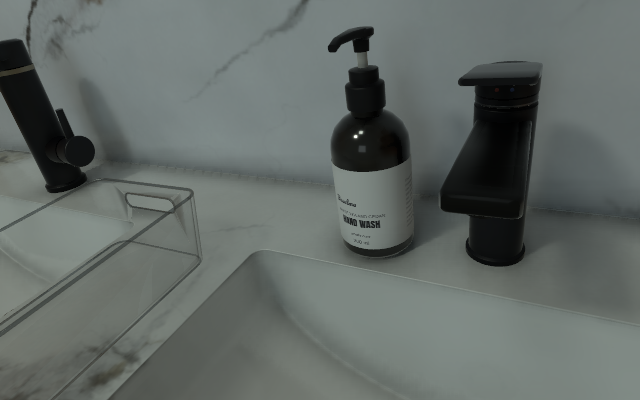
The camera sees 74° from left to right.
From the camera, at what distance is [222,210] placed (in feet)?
1.75

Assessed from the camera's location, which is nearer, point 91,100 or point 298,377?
point 298,377

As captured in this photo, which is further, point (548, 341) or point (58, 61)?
point (58, 61)

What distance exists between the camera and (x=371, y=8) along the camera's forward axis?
0.42 m

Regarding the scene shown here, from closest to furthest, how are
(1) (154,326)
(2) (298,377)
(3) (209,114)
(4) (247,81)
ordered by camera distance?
(1) (154,326) < (2) (298,377) < (4) (247,81) < (3) (209,114)

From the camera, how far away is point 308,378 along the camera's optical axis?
1.405 ft

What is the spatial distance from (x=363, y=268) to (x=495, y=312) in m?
0.12

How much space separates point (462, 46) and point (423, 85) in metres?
0.05

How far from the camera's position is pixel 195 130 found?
617 mm

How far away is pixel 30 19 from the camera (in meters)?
0.66

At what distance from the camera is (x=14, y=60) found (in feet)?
1.88

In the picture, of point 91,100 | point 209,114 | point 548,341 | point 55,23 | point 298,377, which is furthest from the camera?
point 91,100

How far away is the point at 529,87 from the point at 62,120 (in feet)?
1.93

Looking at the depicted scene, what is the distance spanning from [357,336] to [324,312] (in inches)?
1.61

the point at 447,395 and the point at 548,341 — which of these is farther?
the point at 447,395

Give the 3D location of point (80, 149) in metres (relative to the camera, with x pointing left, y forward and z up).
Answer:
(0.347, 0.615, 0.073)

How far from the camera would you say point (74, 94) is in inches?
27.76

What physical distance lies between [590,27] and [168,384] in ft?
1.49

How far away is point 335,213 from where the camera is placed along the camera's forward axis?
48.8cm

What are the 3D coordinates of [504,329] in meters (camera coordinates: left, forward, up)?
(-0.152, 0.350, -0.107)

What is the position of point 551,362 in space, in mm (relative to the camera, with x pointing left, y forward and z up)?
(-186, 341, -131)

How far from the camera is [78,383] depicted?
32.2 centimetres

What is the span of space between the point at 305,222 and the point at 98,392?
0.824 ft
